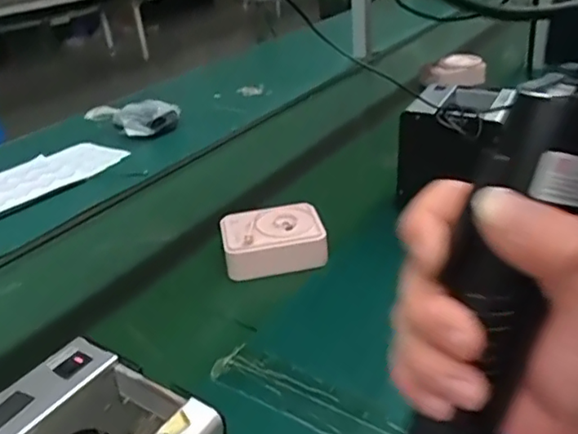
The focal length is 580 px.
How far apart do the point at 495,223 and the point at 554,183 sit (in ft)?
0.092

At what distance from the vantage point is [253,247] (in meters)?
0.691

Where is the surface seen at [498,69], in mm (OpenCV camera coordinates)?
(468, -329, 1295)

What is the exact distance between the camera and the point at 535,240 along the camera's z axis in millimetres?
178

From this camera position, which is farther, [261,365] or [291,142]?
[291,142]

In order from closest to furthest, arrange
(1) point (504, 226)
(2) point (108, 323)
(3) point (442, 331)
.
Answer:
(1) point (504, 226), (3) point (442, 331), (2) point (108, 323)

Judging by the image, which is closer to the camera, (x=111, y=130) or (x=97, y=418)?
(x=97, y=418)

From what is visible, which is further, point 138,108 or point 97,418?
point 138,108

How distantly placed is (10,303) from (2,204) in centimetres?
24.4

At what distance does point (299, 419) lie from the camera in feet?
1.645

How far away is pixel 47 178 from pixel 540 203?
93.0 centimetres

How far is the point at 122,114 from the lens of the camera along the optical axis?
3.807 feet

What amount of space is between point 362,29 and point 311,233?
3.056 feet

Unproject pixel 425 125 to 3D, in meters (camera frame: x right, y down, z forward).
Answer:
(0.171, -0.115, 0.724)

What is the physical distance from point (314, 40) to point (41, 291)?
4.129ft

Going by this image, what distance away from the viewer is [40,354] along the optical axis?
1.989 ft

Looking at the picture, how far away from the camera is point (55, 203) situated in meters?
0.919

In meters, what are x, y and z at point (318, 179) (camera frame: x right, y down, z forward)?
(0.058, -0.074, 1.136)

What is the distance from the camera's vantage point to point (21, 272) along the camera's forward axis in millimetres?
728

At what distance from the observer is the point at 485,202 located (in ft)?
0.597

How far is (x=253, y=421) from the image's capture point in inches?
20.00

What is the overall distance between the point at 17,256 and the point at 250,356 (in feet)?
1.171

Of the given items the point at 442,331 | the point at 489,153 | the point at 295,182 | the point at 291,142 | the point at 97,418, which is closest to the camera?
the point at 442,331
